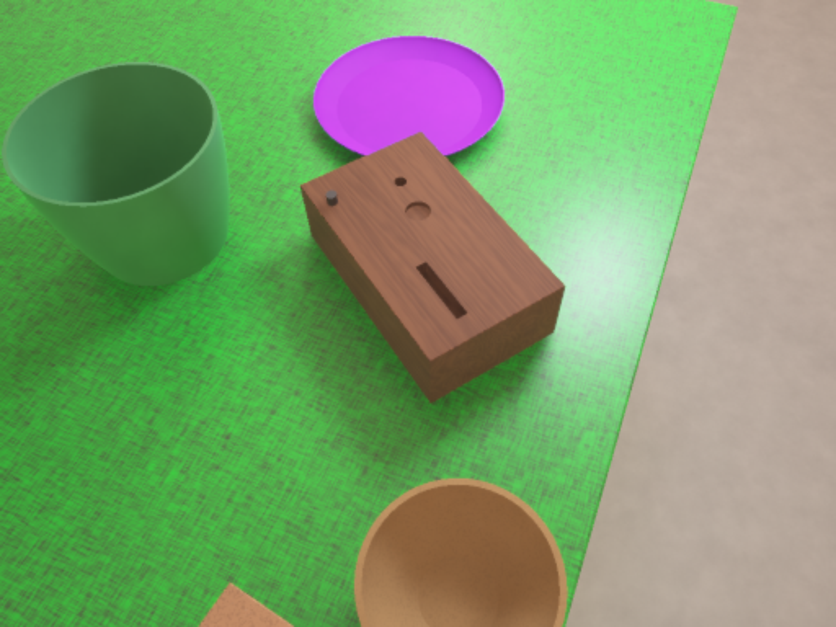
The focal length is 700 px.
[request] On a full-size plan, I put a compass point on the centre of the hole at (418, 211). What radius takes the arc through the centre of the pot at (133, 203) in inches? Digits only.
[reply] 8.8
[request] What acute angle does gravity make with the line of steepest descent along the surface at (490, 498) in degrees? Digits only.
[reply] 21
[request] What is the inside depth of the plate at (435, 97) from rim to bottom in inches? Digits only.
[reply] 0.5
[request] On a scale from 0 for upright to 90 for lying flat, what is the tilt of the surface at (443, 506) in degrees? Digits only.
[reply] 32
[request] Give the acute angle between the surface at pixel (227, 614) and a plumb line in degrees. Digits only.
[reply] 90
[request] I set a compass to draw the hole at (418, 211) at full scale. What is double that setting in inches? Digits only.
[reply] 0.8
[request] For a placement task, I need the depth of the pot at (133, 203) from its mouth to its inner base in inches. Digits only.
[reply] 4.5
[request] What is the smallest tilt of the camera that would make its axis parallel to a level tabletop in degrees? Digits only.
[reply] 56
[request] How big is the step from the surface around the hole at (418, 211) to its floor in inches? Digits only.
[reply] 0.2
